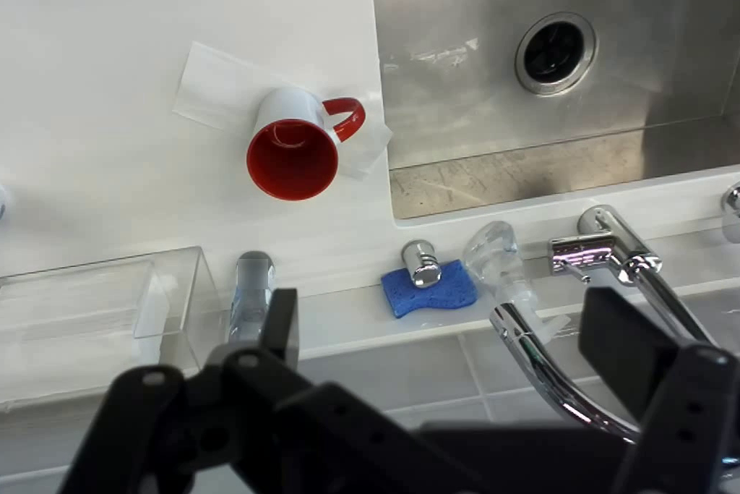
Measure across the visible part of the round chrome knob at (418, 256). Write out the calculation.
True span ≈ 6.7 cm
Endpoints: (413, 240), (429, 286)
Apparent span = √((429 - 413)² + (286 - 240)²) = 49 px
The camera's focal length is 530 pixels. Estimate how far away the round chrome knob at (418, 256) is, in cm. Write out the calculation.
Distance from the camera = focal length × true span / apparent span = 530 × 6.7 / 49 = 72.5 cm
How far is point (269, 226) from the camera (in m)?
0.68
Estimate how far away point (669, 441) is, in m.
0.08
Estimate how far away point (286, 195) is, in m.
0.53
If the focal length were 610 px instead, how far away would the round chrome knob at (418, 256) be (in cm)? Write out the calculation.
Distance from the camera = focal length × true span / apparent span = 610 × 6.7 / 49 = 83.4 cm
